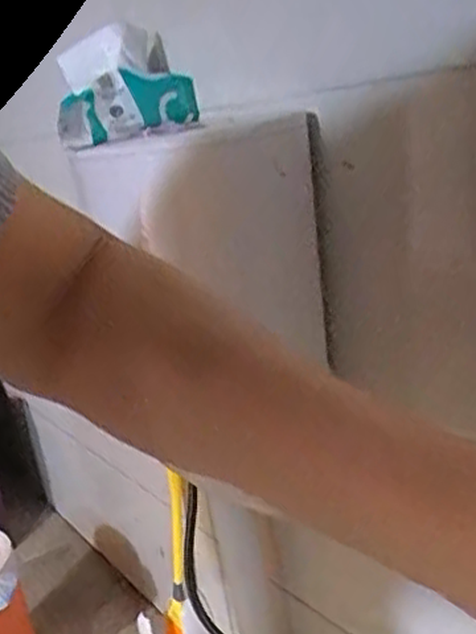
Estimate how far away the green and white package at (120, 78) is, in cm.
79.9
